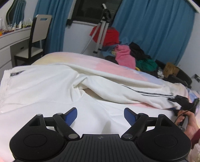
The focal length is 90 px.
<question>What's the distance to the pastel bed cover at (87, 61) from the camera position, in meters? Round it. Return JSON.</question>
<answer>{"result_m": 0.5}</answer>
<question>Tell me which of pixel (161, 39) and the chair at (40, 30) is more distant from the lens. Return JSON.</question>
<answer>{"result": "pixel (161, 39)"}</answer>
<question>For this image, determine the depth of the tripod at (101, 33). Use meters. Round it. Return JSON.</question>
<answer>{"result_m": 1.0}</answer>
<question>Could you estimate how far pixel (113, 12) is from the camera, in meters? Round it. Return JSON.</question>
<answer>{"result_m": 1.2}</answer>
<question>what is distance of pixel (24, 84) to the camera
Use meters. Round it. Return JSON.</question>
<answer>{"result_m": 0.2}</answer>
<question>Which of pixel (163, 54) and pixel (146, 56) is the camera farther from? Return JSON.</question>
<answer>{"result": "pixel (163, 54)"}</answer>
